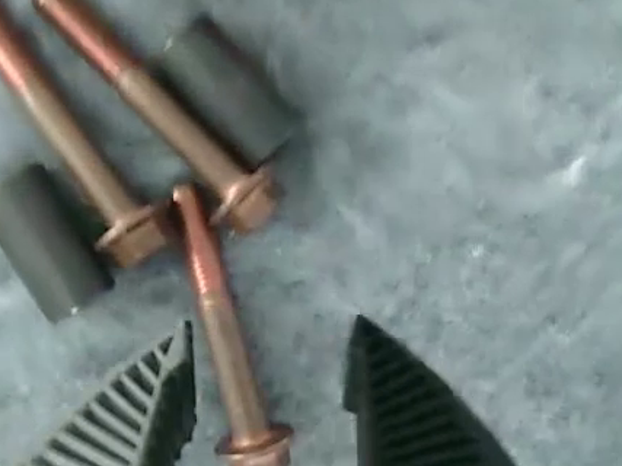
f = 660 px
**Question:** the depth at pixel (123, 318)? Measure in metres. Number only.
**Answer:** 0.16

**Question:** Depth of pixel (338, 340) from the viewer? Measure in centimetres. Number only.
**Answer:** 17

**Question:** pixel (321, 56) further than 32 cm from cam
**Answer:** No

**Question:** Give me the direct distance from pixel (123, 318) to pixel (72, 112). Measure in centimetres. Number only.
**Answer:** 5

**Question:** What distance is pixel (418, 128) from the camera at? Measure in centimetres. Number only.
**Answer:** 17

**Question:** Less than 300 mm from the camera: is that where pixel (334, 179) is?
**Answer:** Yes

